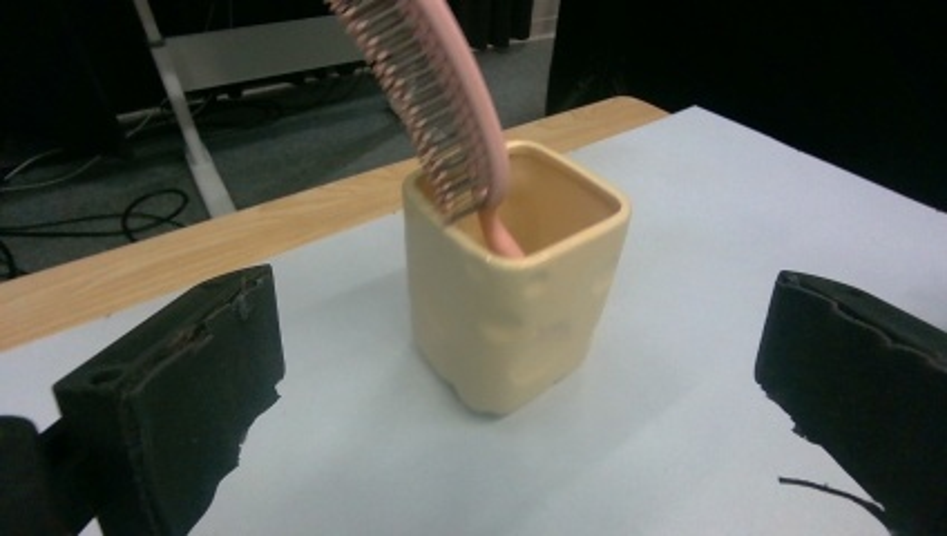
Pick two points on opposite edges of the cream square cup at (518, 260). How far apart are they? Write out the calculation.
Physical span ≈ 13.2 cm
Endpoints: (513, 141), (525, 400)
Apparent span = √((525 − 513)² + (400 − 141)²) = 259 px
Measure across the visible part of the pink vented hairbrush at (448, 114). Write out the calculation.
Physical span ≈ 2.9 cm
Endpoints: (411, 135), (488, 93)
Apparent span = √((488 − 411)² + (135 − 93)²) = 88 px
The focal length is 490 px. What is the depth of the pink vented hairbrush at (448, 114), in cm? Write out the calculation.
Distance from the camera = focal length × physical span / apparent span = 490 × 2.9 / 88 = 16.1 cm
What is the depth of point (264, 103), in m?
1.918
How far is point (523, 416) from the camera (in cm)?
25.7
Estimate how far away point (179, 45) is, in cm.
134.9
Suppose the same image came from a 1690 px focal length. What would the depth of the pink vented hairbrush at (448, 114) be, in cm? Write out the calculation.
Distance from the camera = focal length × physical span / apparent span = 1690 × 2.9 / 88 = 55.7 cm
